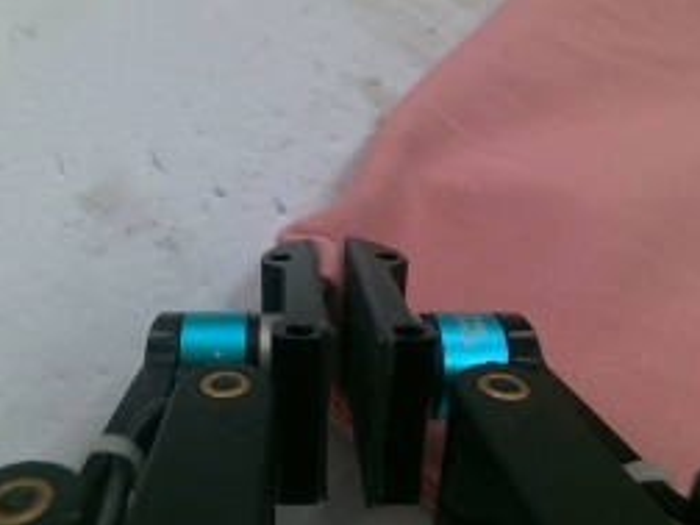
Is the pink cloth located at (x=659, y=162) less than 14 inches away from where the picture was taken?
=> Yes
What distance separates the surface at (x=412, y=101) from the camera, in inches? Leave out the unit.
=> 6.2
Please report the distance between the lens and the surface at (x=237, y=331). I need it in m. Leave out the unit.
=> 0.083
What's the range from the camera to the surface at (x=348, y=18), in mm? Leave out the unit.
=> 177
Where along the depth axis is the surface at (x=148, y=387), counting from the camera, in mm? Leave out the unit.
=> 77
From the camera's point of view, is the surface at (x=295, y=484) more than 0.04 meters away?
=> Yes
